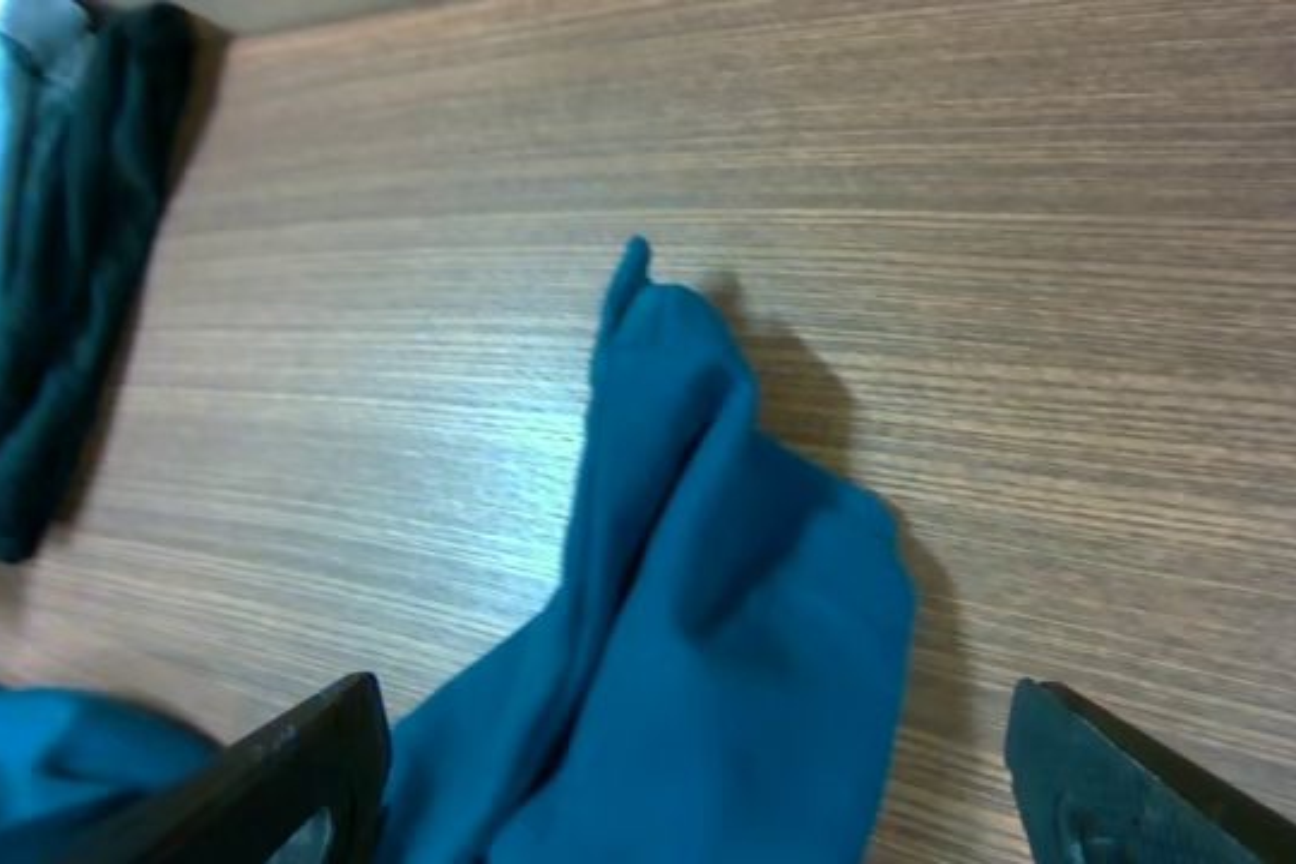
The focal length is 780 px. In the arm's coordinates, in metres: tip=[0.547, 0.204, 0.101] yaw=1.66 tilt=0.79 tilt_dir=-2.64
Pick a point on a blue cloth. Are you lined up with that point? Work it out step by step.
Blue cloth: at (666, 730)
Going straight down, the gripper lands at: (871, 687)
Offset right in the image ≈ -0.042 m
Offset up in the image ≈ -0.009 m
Image right, in the arm's axes = (cos(yaw), sin(yaw)) = (cos(1.66), sin(1.66)) = (-0.089, 0.996)
Image up, in the arm's axes = (-sin(yaw), cos(yaw)) = (-0.996, -0.089)
Move = offset right × image right + offset up × image up = -0.042 × (-0.089, 0.996) + (-0.009) × (-0.996, -0.089) = (0.013, -0.041) m
Goal = tip + move = (0.547, 0.204) + (0.013, -0.041) = (0.560, 0.163) m
Distance to move = √(0.013² + (-0.041)²) = 0.043 m
Lined up (within 0.02 m)? 0.043 ≥ 0.02, so no
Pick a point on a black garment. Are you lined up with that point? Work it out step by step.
Black garment: at (94, 200)
Going straight down, the gripper lands at: (871, 687)
Offset right in the image ≈ -0.344 m
Offset up in the image ≈ 0.206 m
Image right, in the arm's axes = (cos(yaw), sin(yaw)) = (cos(1.66), sin(1.66)) = (-0.089, 0.996)
Image up, in the arm's axes = (-sin(yaw), cos(yaw)) = (-0.996, -0.089)
Move = offset right × image right + offset up × image up = -0.344 × (-0.089, 0.996) + 0.206 × (-0.996, -0.089) = (-0.175, -0.361) m
Goal = tip + move = (0.547, 0.204) + (-0.175, -0.361) = (0.372, -0.157) m
Distance to move = √((-0.175)² + (-0.361)²) = 0.401 m
Lined up (within 0.02 m)? 0.401 ≥ 0.02, so no
